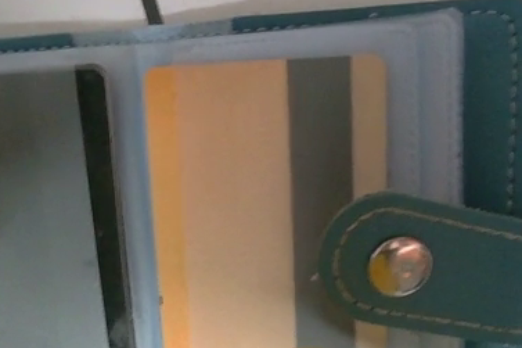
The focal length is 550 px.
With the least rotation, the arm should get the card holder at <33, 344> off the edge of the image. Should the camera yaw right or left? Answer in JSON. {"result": "right"}
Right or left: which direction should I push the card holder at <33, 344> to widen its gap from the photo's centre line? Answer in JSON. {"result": "left"}
